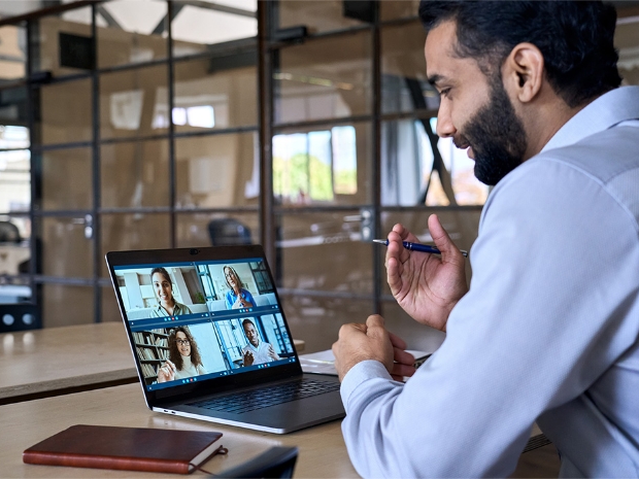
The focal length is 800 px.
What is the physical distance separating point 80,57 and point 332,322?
3.11m

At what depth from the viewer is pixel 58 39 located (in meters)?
6.42

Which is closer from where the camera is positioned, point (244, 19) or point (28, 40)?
point (244, 19)

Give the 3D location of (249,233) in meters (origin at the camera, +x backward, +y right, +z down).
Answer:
(-5.15, -0.45, -0.04)

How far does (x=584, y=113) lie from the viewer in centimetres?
105

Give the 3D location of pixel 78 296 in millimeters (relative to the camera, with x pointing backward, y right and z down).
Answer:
(-6354, -1911, 450)

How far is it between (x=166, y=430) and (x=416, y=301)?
0.50m

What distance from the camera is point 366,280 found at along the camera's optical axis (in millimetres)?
4520

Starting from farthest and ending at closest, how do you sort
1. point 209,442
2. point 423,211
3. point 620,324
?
point 423,211 → point 209,442 → point 620,324

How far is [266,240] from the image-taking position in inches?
199

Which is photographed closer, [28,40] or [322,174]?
[322,174]

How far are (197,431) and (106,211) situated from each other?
17.0 feet

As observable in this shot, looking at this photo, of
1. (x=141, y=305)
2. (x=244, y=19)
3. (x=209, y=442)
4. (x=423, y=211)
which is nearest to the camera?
(x=209, y=442)

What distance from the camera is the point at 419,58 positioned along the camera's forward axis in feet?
13.9

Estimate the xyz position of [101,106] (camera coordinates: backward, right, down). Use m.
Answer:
(-6.14, -1.67, -1.02)

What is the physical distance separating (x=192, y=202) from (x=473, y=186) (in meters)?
2.21

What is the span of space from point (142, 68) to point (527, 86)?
5.07m

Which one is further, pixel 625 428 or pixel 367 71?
pixel 367 71

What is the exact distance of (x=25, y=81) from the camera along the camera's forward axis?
6.73 meters

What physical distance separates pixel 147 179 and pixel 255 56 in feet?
4.38

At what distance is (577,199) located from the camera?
0.86 m

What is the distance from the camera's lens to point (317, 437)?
1201 mm

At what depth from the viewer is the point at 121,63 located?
235 inches
